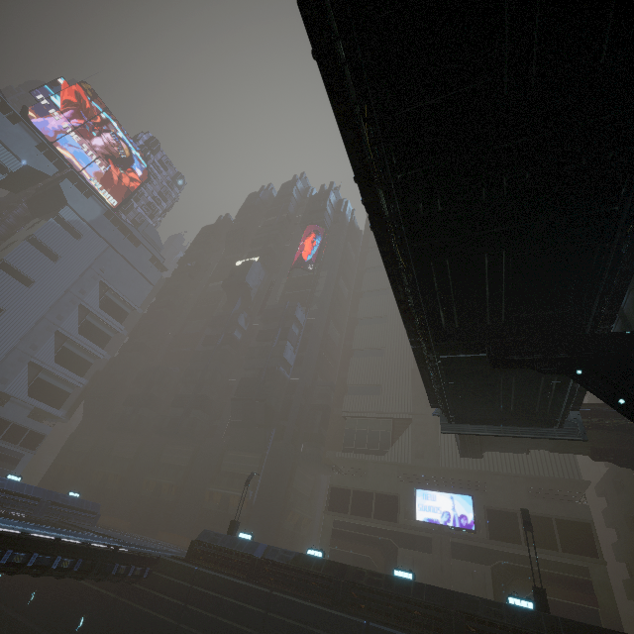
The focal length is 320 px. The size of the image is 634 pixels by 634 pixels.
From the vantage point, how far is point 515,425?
13.9m

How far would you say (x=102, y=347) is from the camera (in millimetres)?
60156

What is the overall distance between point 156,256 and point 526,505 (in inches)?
3005

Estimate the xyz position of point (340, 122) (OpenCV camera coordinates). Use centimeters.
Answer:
(49, -408, 664)

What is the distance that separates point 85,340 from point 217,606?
5331 cm

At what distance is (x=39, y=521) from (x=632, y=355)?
4293 centimetres

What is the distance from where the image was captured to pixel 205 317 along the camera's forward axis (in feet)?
225

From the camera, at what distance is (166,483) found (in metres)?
43.9

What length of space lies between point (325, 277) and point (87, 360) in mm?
46153

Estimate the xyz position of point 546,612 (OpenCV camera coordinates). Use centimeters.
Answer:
(1170, 1509, 1617)

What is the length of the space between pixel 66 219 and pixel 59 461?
140 ft

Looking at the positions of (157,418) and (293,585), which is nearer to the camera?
(293,585)

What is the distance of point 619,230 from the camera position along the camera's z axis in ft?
21.2

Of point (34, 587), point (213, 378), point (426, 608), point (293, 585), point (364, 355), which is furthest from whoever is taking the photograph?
point (213, 378)

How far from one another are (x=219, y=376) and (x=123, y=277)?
3202cm

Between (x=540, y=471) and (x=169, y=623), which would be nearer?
(x=169, y=623)

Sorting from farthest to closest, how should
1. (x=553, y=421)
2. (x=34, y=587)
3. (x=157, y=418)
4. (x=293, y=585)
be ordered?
(x=157, y=418) → (x=34, y=587) → (x=293, y=585) → (x=553, y=421)

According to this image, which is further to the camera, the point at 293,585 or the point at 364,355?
the point at 364,355

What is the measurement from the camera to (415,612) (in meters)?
16.6

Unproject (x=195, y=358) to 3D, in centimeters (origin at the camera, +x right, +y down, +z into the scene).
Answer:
(-2123, 719, 5547)

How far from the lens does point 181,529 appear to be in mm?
40031

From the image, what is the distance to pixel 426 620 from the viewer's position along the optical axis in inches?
636

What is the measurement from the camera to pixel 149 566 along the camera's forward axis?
23.0m
